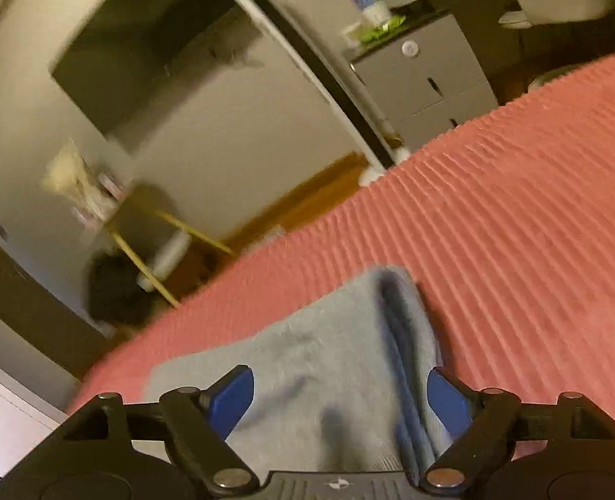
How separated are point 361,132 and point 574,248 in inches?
52.67

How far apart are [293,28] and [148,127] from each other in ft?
2.925

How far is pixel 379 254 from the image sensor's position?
1.221ft

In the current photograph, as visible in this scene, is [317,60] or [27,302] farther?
[27,302]

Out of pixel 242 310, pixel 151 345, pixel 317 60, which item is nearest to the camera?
pixel 242 310

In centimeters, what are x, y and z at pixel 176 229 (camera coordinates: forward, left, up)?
(196.5, 73.7, 12.4)

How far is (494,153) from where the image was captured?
365mm

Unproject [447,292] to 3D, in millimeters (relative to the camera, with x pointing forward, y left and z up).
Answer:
(282, -114, -34)

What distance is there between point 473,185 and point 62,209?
7.485ft

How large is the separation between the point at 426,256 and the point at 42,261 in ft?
8.714

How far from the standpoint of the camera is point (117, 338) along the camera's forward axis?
243.8 cm

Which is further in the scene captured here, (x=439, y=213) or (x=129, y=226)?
(x=129, y=226)

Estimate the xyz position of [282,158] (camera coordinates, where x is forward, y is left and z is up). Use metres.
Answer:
(1.815, 0.132, 0.466)

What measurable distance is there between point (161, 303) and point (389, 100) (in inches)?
61.49

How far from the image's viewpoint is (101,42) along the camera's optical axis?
4.269ft

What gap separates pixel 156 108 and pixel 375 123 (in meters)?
1.060

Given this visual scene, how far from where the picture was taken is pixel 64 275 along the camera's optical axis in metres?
2.145

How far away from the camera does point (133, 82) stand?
1.440m

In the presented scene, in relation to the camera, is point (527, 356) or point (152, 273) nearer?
point (527, 356)

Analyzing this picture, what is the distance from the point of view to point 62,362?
2.708 m

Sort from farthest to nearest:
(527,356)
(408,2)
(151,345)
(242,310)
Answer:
(408,2)
(151,345)
(242,310)
(527,356)

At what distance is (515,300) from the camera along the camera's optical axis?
234mm

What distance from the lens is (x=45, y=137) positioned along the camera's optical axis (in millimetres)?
1602
